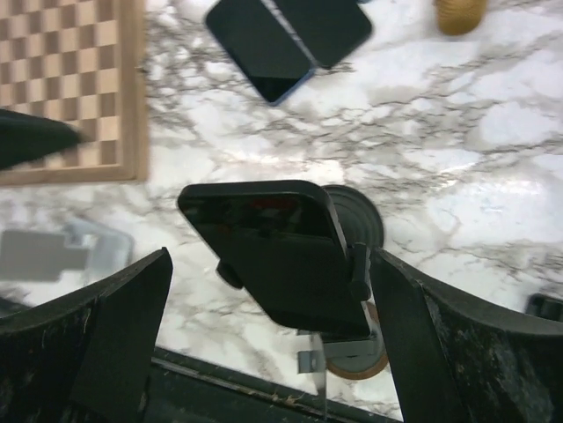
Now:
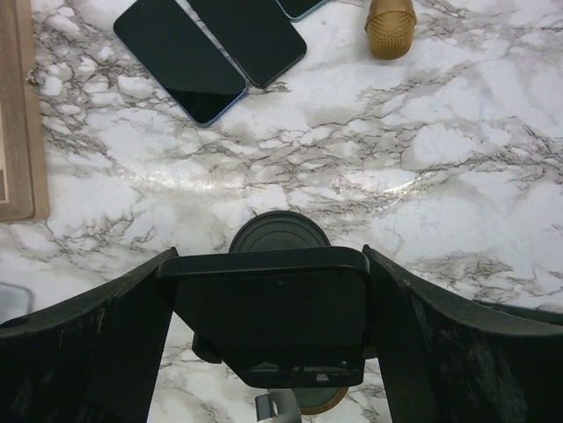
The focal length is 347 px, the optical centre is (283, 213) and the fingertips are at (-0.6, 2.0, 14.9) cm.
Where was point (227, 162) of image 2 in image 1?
[291, 138]
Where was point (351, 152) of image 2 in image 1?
[411, 130]
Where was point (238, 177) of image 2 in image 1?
[300, 152]
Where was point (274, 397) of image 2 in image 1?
[315, 355]
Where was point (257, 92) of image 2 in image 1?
[322, 72]
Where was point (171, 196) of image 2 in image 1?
[241, 167]
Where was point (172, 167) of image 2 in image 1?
[244, 142]
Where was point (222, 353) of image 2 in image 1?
[244, 282]
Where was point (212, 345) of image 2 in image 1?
[233, 271]
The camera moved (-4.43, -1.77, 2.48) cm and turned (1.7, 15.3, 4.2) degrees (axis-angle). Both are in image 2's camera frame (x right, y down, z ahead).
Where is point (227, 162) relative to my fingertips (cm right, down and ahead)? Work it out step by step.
Same point in image 1: (291, 138)
Lens distortion: small
With the camera's turn undone = (291, 138) rotated by (-1.7, -15.3, -4.2) degrees = (192, 150)
Disparity in x = 192 - 227 = -35 px
Pixels from centre = 192 - 283 = -91 px
Depth = (focal length · move right - pixels from centre · move ahead) / disparity = (347 · (-4.43) - (-91) · 2.48) / (-35) = (-1537.21 - (-225.68)) / (-35) = -1311.53 / (-35) = 37.5 cm
Right of the camera = (x - centre x) · depth / focal length = (227 - 283) · 37.5 / 347 = -6.1 cm
Down from the camera = (y - centre y) · depth / focal length = (162 - 213) · 37.5 / 347 = -5.5 cm
From the fingertips = (right, down, depth) - fingertips = (-6.1, -5.5, 37.5) - (-0.6, 2.0, 14.9) = (-5.5, -7.5, 22.6) cm
Between the fingers? no
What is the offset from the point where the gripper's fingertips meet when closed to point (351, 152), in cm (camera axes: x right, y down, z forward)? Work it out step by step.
Same point in image 1: (411, 130)
Lens distortion: small
With the camera's turn undone = (411, 130) rotated by (-1.7, -15.3, -4.2) degrees = (307, 140)
Disparity in x = 307 - 351 = -44 px
Pixels from centre = 307 - 283 = 24 px
Depth = (focal length · move right - pixels from centre · move ahead) / disparity = (347 · (-4.43) - 24 · 2.48) / (-44) = (-1537.21 - 59.52) / (-44) = -1596.73 / (-44) = 36.3 cm
Right of the camera = (x - centre x) · depth / focal length = (351 - 283) · 36.3 / 347 = 7.1 cm
Down from the camera = (y - centre y) · depth / focal length = (152 - 213) · 36.3 / 347 = -6.4 cm
From the fingertips = (right, down, depth) - fingertips = (7.1, -6.4, 36.3) - (-0.6, 2.0, 14.9) = (7.7, -8.4, 21.4) cm
Between the fingers? no
